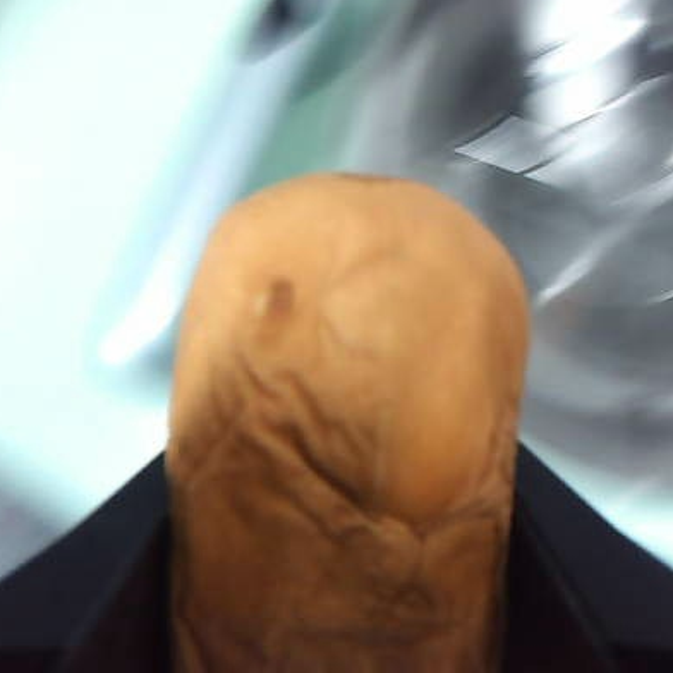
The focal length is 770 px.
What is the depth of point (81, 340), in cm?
26.6
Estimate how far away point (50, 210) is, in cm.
27.5
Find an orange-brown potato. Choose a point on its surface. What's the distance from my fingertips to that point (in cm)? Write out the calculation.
Where the fingertips would meet: pixel (337, 444), depth ≈ 12.3 cm
Orange-brown potato: pixel (354, 351), depth ≈ 8.3 cm
Forward = object depth − fingertip depth = 8.3 − 12.3 = -4.0 cm
Right of the fingertips ≈ 0.1 cm
Down from the fingertips ≈ -2.0 cm
Total distance = √(forward² + right² + down²) = √((-4.0)² + 0.1² + (-2.0)²) = 4.5 cm
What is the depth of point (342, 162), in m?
0.26
